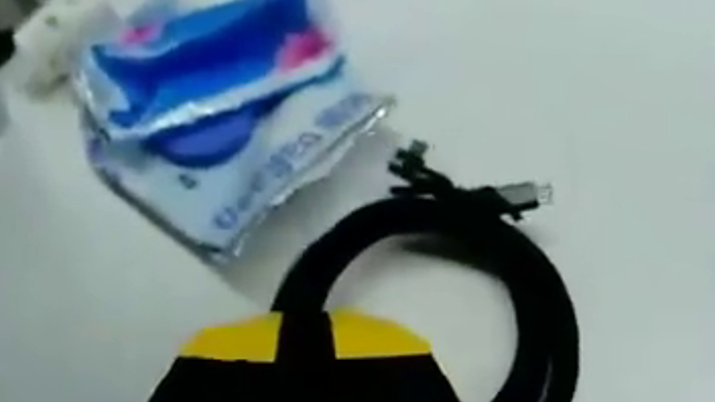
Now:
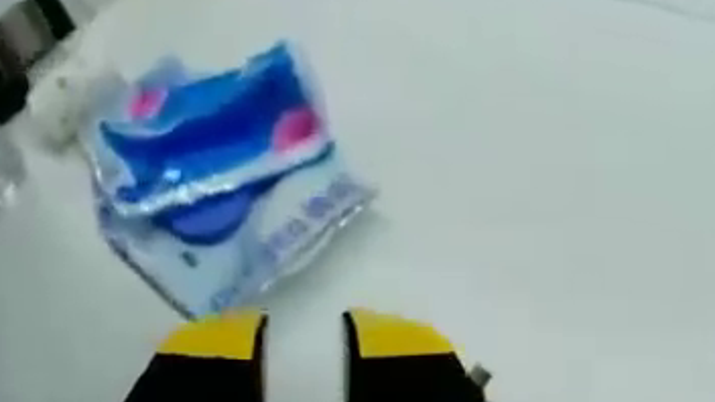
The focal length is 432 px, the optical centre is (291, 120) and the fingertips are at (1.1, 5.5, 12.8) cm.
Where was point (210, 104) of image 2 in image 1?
[210, 26]
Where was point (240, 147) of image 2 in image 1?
[243, 66]
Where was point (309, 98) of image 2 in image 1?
[317, 17]
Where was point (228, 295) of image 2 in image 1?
[234, 212]
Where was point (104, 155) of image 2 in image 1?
[97, 78]
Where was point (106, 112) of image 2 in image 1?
[99, 40]
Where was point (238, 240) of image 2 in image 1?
[243, 158]
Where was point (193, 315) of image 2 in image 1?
[193, 241]
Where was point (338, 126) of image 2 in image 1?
[348, 42]
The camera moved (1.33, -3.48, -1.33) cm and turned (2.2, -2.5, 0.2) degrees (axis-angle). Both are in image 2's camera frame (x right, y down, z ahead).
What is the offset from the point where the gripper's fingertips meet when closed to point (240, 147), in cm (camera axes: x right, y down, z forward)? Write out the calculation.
Match in image 1: (243, 66)
Lens distortion: small
Corrected for the turn = (243, 66) rotated by (-2.2, 2.5, -0.2) degrees = (262, 83)
Parallax in y = 83 - 147 = -64 px
Pixels from centre = 83 - 120 = -37 px
Depth = (focal length * move down - pixels from centre * move ahead) / parallax = (432 * (-3.48) - (-37) * (-1.33)) / (-64) = (-1503.36 - 49.21) / (-64) = -1552.57 / (-64) = 24.3 cm
Right of the camera = (x - centre x) * depth / focal length = (240 - 291) * 24.3 / 432 = -2.9 cm
Down from the camera = (y - centre y) * depth / focal length = (147 - 120) * 24.3 / 432 = 1.5 cm
Offset = (right, down, depth) - fingertips = (-2.9, 1.5, 24.3) - (1.1, 5.5, 12.8) = (-4.0, -4.0, 11.5) cm
Is that point where the fingertips would close? no
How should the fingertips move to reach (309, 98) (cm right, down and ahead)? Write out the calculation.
Match in image 1: (317, 17)
Lens distortion: small
Corrected for the turn = (317, 17) rotated by (-2.2, 2.5, -0.2) degrees = (335, 34)
Parallax in y = 34 - 98 = -64 px
Pixels from centre = 34 - 120 = -86 px
Depth = (focal length * move down - pixels from centre * move ahead) / parallax = (432 * (-3.48) - (-86) * (-1.33)) / (-64) = (-1503.36 - 114.38) / (-64) = -1617.74 / (-64) = 25.3 cm
Right of the camera = (x - centre x) * depth / focal length = (309 - 291) * 25.3 / 432 = 1.1 cm
Down from the camera = (y - centre y) * depth / focal length = (98 - 120) * 25.3 / 432 = -1.3 cm
Offset = (right, down, depth) - fingertips = (1.1, -1.3, 25.3) - (1.1, 5.5, 12.8) = (0.0, -6.8, 12.5) cm
Is that point where the fingertips would close? no
